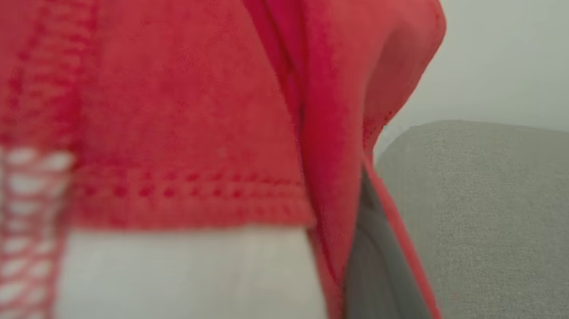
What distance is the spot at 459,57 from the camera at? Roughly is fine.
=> 0.56 m.
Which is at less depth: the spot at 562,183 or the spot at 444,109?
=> The spot at 562,183.
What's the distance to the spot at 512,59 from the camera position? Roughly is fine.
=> 0.54 m.
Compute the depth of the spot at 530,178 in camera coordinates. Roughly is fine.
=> 0.37 m.
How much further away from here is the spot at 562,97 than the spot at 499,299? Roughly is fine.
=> 0.27 m.
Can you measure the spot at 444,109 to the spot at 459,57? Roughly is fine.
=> 0.09 m.
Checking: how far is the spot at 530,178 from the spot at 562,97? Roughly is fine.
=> 0.27 m.
